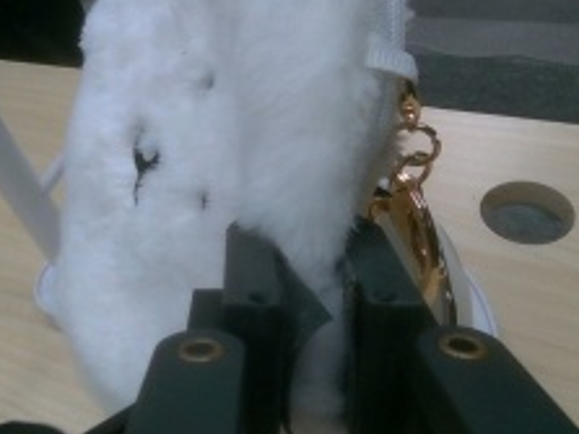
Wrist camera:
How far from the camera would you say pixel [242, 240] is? 92 mm
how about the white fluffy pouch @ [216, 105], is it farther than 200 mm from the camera No
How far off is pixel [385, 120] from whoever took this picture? 96 mm
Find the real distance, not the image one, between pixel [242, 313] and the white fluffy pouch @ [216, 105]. 61 mm
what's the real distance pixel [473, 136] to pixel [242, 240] 315 mm
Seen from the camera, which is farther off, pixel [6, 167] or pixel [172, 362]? Pixel [6, 167]
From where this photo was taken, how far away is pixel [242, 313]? 75 mm
